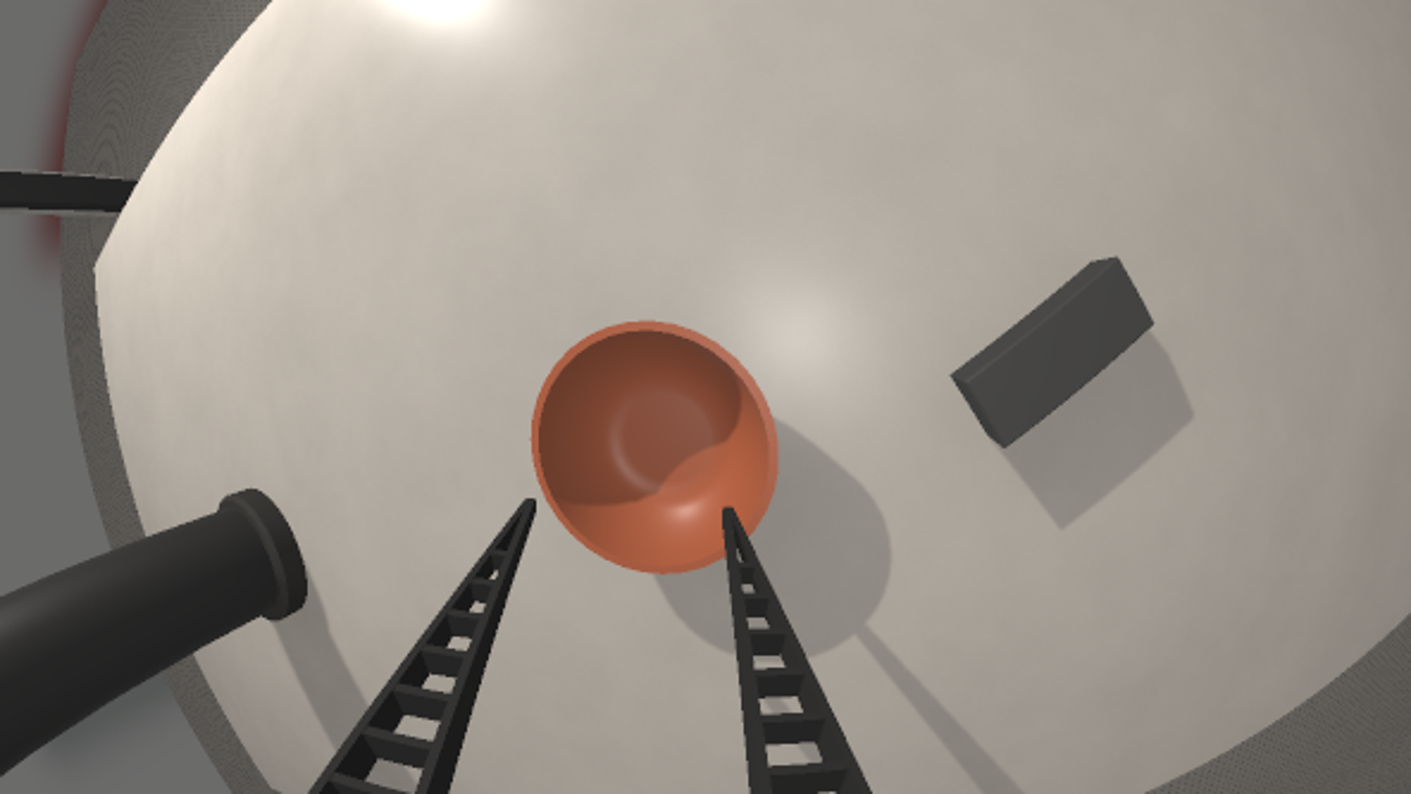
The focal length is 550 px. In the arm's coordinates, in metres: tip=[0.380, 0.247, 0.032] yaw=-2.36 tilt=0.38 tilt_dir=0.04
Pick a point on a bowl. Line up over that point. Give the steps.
Bowl: pixel (654, 447)
Going straight down, the gripper lands at: (663, 476)
Offset right in the image ≈ -0.004 m
Offset up in the image ≈ 0.011 m
Image right, in the arm's axes = (cos(yaw), sin(yaw)) = (cos(-2.36), sin(-2.36)) = (-0.710, -0.704)
Image up, in the arm's axes = (-sin(yaw), cos(yaw)) = (0.704, -0.710)
Move = offset right × image right + offset up × image up = -0.004 × (-0.710, -0.704) + 0.011 × (0.704, -0.710) = (0.011, -0.005) m
New position = tip + move = (0.380, 0.247) + (0.011, -0.005) = (0.391, 0.242) m
Length of the move = √(0.011² + (-0.005)²) = 0.012 m
Lined up before the move (within 0.02 m)? 0.012 < 0.02, so yes
